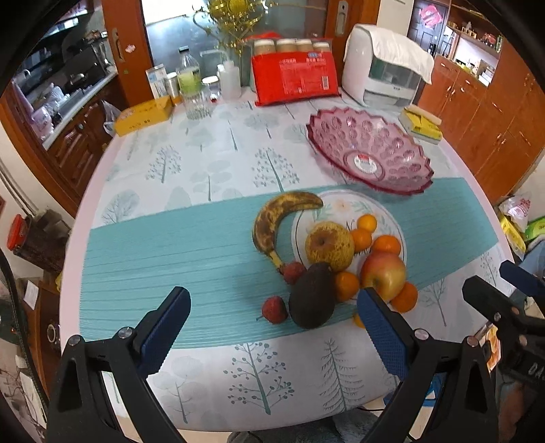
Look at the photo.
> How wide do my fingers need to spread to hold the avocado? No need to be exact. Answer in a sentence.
The avocado has a width of 5 cm.
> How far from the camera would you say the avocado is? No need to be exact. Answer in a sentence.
Along the camera's viewing axis, the avocado is 22 cm out.
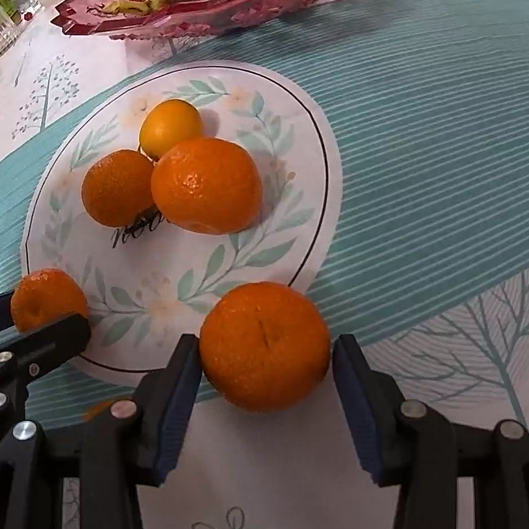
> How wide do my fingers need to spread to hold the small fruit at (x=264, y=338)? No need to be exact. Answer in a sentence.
The small fruit at (x=264, y=338) has a width of 4 cm.
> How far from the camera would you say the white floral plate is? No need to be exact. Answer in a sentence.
Along the camera's viewing axis, the white floral plate is 16 cm out.
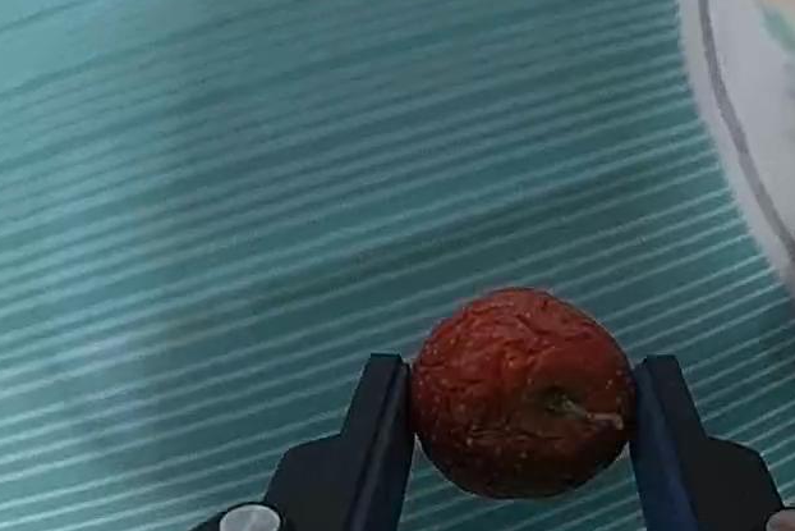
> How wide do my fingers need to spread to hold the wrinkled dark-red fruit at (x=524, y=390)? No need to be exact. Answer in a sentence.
The wrinkled dark-red fruit at (x=524, y=390) has a width of 3 cm.
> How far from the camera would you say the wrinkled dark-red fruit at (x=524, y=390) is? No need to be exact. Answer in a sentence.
Along the camera's viewing axis, the wrinkled dark-red fruit at (x=524, y=390) is 11 cm out.
